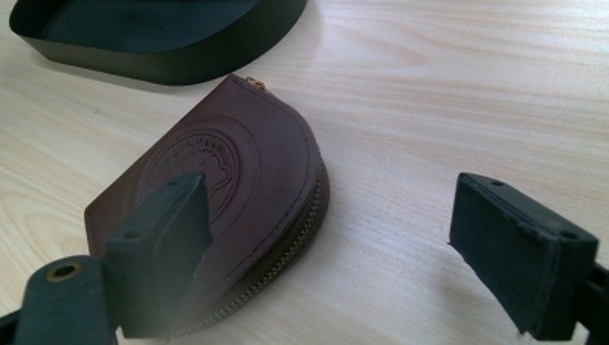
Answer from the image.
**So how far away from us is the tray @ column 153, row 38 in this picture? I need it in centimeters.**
25.7 centimeters

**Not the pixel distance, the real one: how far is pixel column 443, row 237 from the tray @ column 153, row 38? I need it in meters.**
0.251 meters

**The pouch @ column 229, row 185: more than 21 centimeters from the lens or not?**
no

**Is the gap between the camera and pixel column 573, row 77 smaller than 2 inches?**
no

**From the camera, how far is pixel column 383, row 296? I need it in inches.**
4.9 inches

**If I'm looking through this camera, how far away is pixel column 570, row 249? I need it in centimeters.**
6.2 centimeters

